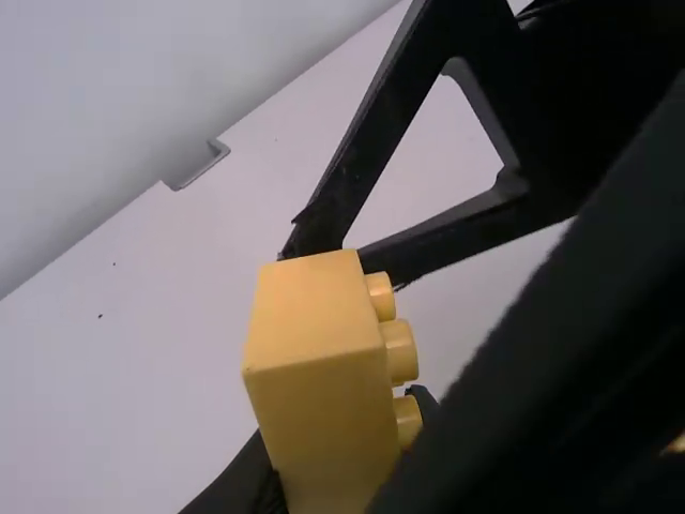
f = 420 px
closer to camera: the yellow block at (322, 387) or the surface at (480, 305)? the yellow block at (322, 387)
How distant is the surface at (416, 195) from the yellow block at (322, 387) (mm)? 285 mm
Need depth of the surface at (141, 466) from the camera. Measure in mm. 250 mm
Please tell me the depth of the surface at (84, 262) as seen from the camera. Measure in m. 0.35 m
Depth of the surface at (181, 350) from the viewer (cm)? 29 cm
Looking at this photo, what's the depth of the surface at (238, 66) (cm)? 41 cm
